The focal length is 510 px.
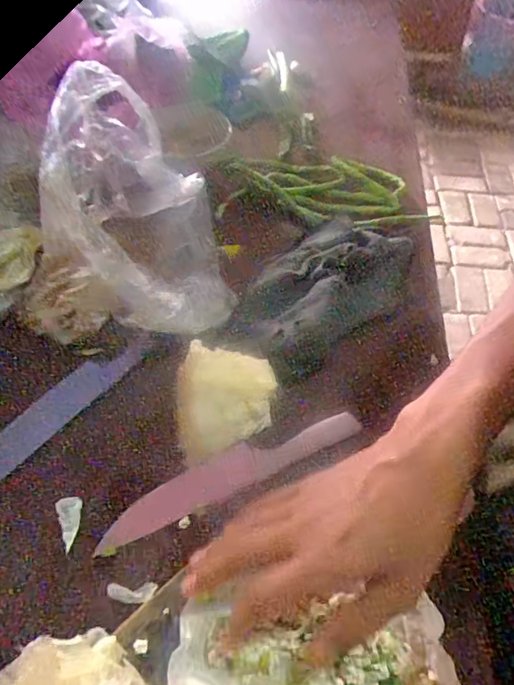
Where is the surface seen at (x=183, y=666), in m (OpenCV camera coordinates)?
(-0.045, 0.198, 0.312)

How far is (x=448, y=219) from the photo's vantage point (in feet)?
6.61

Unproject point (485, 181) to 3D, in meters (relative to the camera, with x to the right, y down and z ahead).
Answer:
(0.966, -0.683, 2.162)

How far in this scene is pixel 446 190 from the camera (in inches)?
83.74

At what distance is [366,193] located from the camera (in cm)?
61.8

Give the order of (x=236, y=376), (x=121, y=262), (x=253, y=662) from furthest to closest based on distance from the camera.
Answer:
(x=121, y=262)
(x=236, y=376)
(x=253, y=662)

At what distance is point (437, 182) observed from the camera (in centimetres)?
215.9

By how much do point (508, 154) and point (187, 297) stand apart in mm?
2106

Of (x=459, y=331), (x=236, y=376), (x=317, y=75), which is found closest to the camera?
(x=236, y=376)

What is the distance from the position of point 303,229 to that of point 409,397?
21.8 cm

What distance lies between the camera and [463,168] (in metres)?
2.17

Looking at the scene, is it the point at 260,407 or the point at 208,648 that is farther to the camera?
the point at 260,407

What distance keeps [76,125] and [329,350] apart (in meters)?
0.31

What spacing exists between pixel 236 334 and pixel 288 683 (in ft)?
0.89

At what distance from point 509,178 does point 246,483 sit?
6.903 feet

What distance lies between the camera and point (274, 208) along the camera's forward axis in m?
0.59

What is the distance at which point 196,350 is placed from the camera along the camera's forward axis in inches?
16.14

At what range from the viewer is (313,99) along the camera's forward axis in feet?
2.81

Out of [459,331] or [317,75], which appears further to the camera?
[459,331]

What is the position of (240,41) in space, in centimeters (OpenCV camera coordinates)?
(-2.5, -45.7, 77.5)

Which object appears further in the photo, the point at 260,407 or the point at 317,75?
the point at 317,75

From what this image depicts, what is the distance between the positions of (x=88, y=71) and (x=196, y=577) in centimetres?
43.0

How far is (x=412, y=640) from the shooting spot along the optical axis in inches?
12.86
